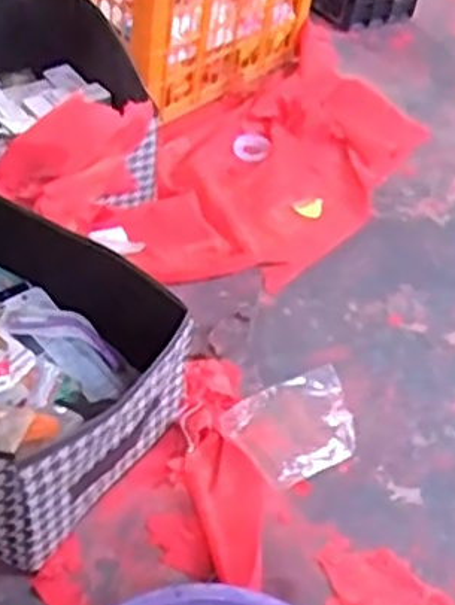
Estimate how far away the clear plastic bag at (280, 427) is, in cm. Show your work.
Edges: (227, 436), (341, 383)
Actual span ≈ 15.3 cm
Span in the image = √((341 − 227)² + (436 − 383)²) = 126 px
Focal length ≈ 890 px
Depth = focal length × actual span ÷ span in the image = 890 × 15.3 ÷ 126 = 108.1 cm
